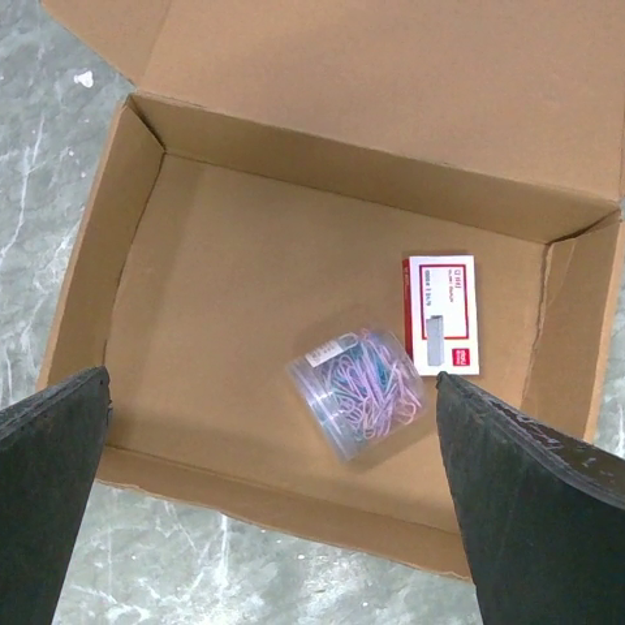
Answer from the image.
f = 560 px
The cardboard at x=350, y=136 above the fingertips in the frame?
Yes.
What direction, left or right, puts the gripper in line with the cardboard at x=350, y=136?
Right.
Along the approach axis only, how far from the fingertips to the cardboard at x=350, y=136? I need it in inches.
6.7 in.
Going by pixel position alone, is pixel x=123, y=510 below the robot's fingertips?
Yes.
